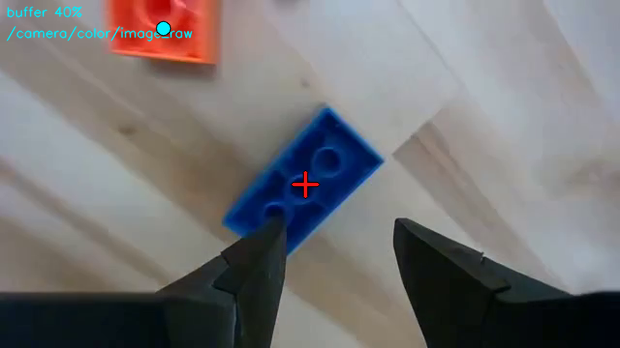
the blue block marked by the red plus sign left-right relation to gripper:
left
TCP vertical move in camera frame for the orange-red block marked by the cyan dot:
up
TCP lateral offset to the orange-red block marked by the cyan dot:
6.2 centimetres to the left
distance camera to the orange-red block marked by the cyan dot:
10.7 centimetres
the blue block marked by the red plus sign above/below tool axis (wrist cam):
0.6 centimetres up
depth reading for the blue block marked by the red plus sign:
13.1 centimetres
